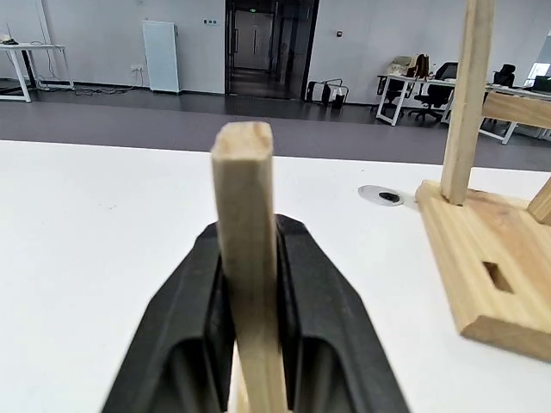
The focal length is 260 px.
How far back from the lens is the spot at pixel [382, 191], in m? Around 0.33 m.
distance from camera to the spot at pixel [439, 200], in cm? I'd say 29 cm.
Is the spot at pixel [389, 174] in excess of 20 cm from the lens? Yes
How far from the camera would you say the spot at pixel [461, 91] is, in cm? Approximately 27 cm.
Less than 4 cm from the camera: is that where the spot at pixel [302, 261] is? No
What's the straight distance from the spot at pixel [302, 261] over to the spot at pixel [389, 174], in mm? Best guess: 362 mm.
